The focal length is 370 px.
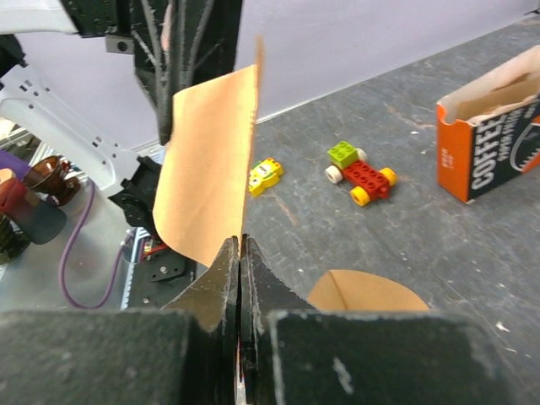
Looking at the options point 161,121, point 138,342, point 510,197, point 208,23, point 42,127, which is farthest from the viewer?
point 510,197

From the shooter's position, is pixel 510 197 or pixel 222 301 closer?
pixel 222 301

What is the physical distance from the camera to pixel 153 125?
837mm

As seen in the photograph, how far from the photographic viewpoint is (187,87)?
0.537 feet

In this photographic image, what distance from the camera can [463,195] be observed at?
0.471 meters

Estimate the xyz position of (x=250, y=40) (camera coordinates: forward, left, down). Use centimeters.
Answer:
(71.6, 4.0, -32.0)

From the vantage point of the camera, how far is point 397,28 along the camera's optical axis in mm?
735

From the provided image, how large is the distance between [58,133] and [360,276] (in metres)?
0.404

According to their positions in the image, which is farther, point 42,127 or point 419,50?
point 419,50

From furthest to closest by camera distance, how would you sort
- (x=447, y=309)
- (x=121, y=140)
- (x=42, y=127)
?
(x=121, y=140), (x=42, y=127), (x=447, y=309)

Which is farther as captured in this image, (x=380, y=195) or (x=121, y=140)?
(x=121, y=140)

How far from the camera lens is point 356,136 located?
2.074 feet

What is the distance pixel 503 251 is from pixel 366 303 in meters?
0.243

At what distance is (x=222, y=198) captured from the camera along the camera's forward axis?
0.484 ft

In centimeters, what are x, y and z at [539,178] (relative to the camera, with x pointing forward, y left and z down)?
(46.9, -33.0, -3.0)

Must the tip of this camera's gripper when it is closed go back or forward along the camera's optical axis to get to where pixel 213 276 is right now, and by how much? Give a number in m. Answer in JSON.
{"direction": "back", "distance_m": 0.050}

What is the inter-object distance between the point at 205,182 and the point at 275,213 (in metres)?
0.433

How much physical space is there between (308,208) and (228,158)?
431mm

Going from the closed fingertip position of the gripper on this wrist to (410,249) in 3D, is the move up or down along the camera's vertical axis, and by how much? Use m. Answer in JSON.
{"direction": "down", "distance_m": 0.041}

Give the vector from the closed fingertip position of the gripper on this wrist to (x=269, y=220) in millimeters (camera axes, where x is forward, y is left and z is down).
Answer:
(427, -10, 11)

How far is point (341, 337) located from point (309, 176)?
0.581 m

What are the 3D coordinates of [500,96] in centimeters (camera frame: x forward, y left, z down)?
(43.3, -26.2, -12.1)

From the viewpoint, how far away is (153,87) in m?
0.199

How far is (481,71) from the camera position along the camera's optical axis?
0.627 meters

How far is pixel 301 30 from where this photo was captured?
716 mm

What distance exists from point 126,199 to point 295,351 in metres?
0.523

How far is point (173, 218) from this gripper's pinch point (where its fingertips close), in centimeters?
4.0
